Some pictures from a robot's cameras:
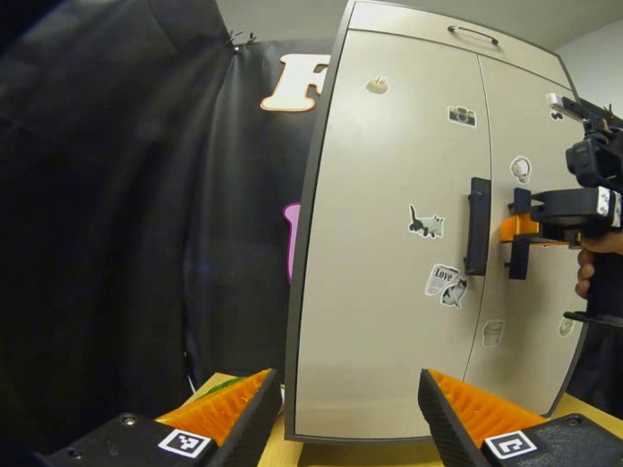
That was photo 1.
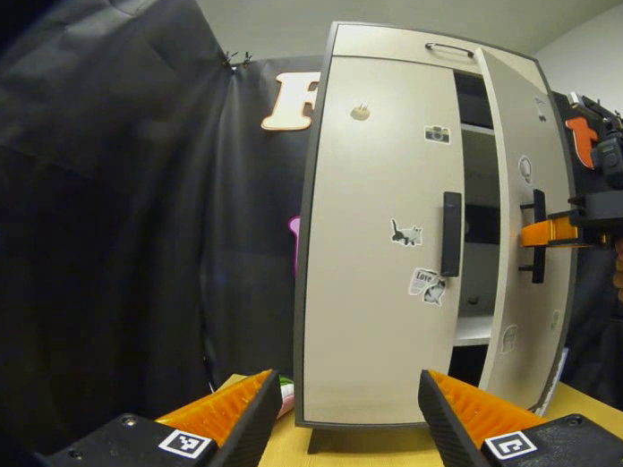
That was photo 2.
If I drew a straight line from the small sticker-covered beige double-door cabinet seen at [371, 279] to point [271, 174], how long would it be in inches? About 21.3 in
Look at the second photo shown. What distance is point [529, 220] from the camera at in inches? About 13.3 in
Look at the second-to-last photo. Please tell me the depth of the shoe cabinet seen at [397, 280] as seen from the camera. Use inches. About 13.3 in
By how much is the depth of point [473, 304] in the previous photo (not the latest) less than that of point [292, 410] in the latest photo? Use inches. 10.5 in
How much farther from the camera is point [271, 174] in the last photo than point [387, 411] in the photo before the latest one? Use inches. 19.6 in
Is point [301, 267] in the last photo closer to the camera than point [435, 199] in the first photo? No
